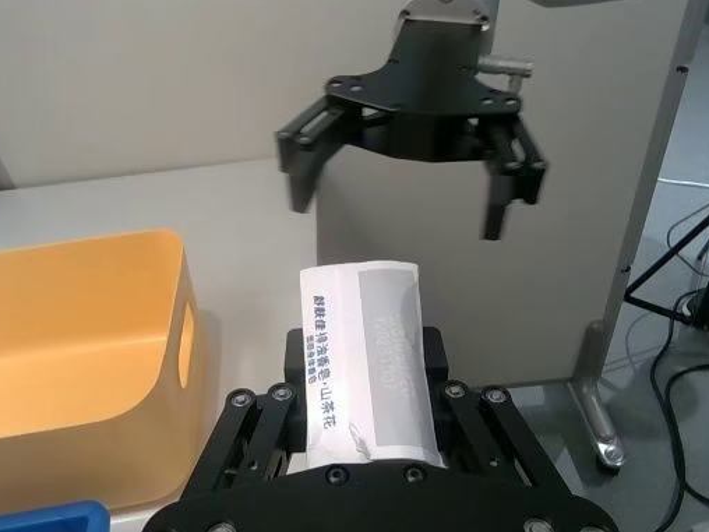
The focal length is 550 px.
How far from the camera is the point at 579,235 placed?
1095mm

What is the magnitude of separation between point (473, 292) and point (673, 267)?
1103 mm

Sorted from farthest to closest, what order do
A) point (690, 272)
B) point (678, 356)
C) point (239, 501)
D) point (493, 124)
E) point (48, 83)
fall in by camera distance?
point (690, 272), point (678, 356), point (48, 83), point (493, 124), point (239, 501)

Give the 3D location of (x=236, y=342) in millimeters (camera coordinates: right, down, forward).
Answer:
(-118, 77, 545)

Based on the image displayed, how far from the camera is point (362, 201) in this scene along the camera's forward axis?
0.971 meters

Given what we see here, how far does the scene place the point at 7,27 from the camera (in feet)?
2.355

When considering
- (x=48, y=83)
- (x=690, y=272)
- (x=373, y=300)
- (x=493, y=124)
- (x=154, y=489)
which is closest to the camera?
(x=373, y=300)

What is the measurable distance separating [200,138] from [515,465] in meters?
0.810

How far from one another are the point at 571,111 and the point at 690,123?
2.144 meters

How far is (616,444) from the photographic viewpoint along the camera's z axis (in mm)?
1291

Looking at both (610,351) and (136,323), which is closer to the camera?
(136,323)

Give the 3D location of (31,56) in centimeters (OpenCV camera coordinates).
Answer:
(-44.1, -28.6, 74.5)

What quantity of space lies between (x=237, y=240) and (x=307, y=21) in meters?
0.325

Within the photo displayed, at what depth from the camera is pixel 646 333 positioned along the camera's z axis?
1669 mm

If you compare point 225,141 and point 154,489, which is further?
point 225,141

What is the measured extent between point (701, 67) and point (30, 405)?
12.360ft

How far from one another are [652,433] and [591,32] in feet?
3.363

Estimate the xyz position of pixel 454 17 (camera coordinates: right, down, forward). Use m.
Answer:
(0.055, -0.138, 0.311)

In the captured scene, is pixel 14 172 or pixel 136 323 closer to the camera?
pixel 136 323

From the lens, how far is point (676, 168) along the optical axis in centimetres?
228.9

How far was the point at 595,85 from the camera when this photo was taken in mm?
892

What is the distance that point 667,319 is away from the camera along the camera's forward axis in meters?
1.715

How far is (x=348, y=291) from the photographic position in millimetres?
155
